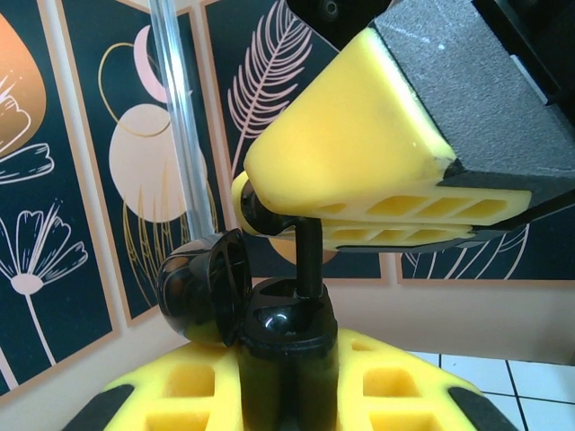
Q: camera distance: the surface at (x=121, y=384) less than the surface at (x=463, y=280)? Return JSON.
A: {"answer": true}
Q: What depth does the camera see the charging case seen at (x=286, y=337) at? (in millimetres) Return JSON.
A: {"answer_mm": 64}
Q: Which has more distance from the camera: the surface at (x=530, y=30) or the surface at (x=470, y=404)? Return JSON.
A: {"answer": "surface at (x=530, y=30)"}
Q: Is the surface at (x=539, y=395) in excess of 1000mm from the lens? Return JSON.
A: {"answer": false}
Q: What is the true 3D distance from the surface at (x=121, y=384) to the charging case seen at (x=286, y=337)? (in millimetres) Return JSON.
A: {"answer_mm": 30}
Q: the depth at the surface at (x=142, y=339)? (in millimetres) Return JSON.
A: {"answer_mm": 694}
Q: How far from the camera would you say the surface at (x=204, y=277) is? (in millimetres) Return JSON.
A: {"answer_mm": 67}
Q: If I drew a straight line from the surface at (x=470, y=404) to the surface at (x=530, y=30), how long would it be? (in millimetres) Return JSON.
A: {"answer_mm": 89}
